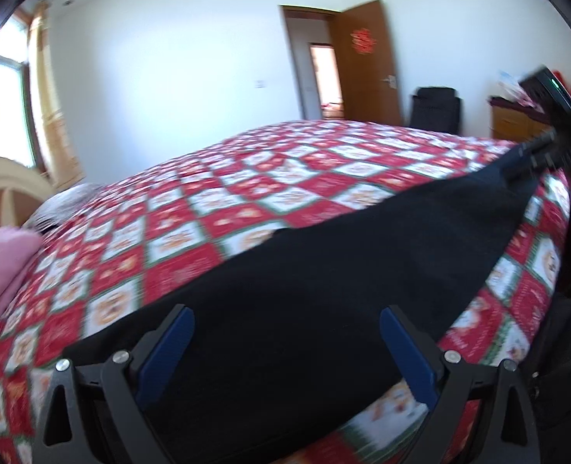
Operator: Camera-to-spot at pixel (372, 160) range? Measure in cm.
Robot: The spot at pixel (372, 160) sits about 48.3 cm away.
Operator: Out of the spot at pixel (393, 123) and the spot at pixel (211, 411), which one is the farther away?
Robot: My answer is the spot at pixel (393, 123).
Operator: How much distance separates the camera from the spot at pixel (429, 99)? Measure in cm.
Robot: It's 181.5 cm away.
